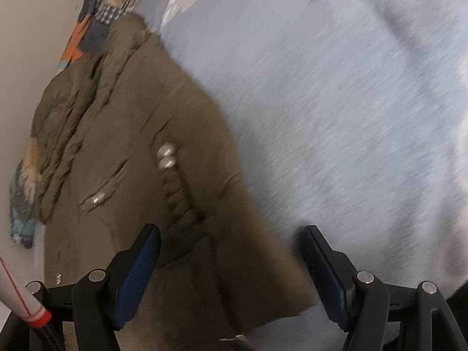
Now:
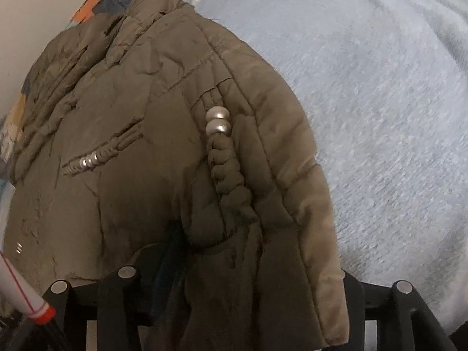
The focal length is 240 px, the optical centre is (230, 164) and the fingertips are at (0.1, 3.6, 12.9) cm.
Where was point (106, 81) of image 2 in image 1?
[100, 123]
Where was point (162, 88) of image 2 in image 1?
[136, 131]
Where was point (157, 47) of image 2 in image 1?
[128, 93]
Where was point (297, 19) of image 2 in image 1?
[241, 32]
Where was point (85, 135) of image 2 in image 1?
[92, 175]
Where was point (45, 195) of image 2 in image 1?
[71, 230]
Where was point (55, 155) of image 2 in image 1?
[72, 194]
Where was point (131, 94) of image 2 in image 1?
[118, 137]
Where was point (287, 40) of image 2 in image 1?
[232, 58]
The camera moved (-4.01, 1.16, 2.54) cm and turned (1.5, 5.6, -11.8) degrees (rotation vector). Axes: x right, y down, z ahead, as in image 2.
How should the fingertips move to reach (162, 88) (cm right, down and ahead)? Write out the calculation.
Match in image 1: (136, 131)
Lens distortion: small
With the camera's turn undone = (136, 131) rotated by (-1.5, -5.6, 11.8) degrees = (117, 114)
Parallax in x = 117 - 162 = -45 px
Pixels from centre = 117 - 230 = -113 px
Depth = (focal length * move right - pixels from centre * move ahead) / parallax = (240 * (-4.01) - (-113) * 2.54) / (-45) = (-962.4 - (-287.02)) / (-45) = -675.38 / (-45) = 15.0 cm
Right of the camera: about -4.5 cm
Down from the camera: about -5.1 cm
Offset = (right, down, depth) - fingertips = (-4.5, -5.1, 15.0) - (0.1, 3.6, 12.9) = (-4.6, -8.7, 2.1) cm
Would closing now pinch that exact spot? no
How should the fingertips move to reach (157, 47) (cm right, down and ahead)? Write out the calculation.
Match in image 1: (128, 93)
Lens distortion: noticeable, but triangulation still works here
With the camera's turn undone = (128, 93) rotated by (-1.5, -5.6, 11.8) degrees = (117, 74)
Parallax in x = 117 - 157 = -40 px
Pixels from centre = 117 - 230 = -113 px
Depth = (focal length * move right - pixels from centre * move ahead) / parallax = (240 * (-4.01) - (-113) * 2.54) / (-40) = (-962.4 - (-287.02)) / (-40) = -675.38 / (-40) = 16.9 cm
Right of the camera: about -5.8 cm
Down from the camera: about -9.4 cm
Offset = (right, down, depth) - fingertips = (-5.8, -9.4, 16.9) - (0.1, 3.6, 12.9) = (-5.9, -13.0, 4.0) cm
Would closing now pinch that exact spot? no
